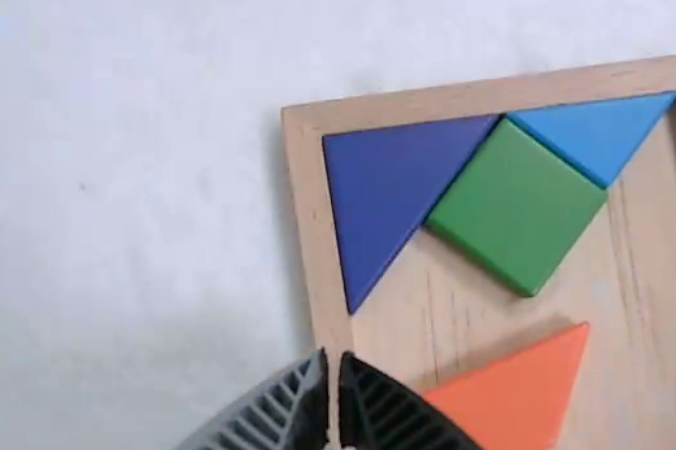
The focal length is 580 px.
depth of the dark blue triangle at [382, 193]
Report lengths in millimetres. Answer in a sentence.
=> The range from the camera to the dark blue triangle at [382, 193] is 154 millimetres.
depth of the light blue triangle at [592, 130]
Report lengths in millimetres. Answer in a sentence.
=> The range from the camera to the light blue triangle at [592, 130] is 158 millimetres.
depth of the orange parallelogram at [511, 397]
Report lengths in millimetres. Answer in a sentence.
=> The range from the camera to the orange parallelogram at [511, 397] is 153 millimetres.
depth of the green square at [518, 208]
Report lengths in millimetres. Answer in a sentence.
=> The range from the camera to the green square at [518, 208] is 154 millimetres.
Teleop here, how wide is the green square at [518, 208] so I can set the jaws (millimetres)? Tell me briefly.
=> In reality, the green square at [518, 208] is 34 millimetres wide.
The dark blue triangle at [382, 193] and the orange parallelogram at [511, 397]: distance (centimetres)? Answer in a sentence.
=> The real-world distance between the dark blue triangle at [382, 193] and the orange parallelogram at [511, 397] is approximately 6.3 centimetres.
